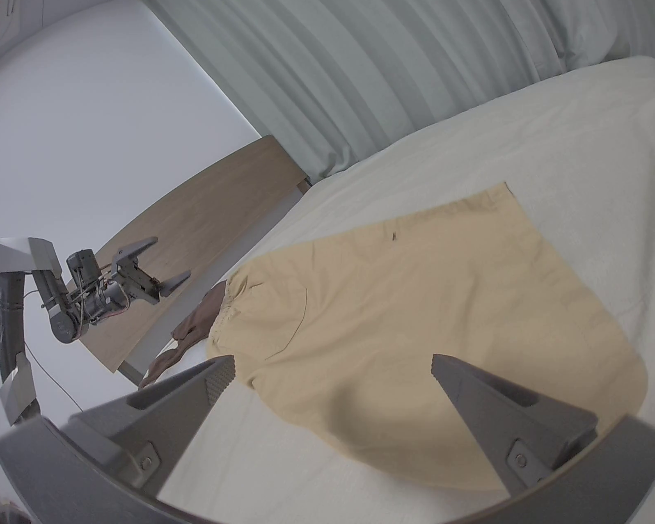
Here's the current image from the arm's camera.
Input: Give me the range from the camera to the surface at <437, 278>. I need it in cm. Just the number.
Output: 18.8
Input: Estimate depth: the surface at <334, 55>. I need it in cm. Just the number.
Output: 74.4
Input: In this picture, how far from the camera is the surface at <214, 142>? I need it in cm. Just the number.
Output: 107.3
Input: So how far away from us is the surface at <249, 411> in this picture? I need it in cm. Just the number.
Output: 20.8
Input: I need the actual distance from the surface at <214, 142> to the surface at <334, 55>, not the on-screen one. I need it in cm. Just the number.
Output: 82.6
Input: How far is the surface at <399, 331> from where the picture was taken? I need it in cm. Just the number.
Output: 17.9
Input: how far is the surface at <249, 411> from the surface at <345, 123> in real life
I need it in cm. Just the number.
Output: 124.2
